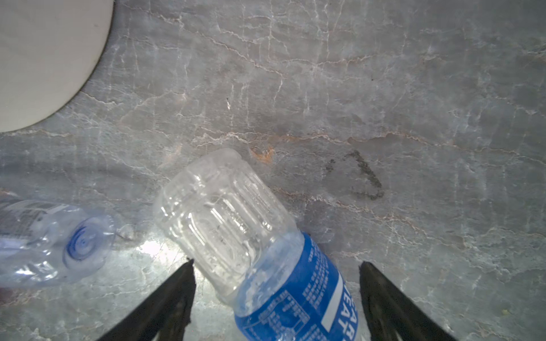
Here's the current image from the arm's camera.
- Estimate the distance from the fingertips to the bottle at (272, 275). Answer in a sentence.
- The gap between the jaw tips and the bottle at (272, 275) is about 0.3 centimeters.
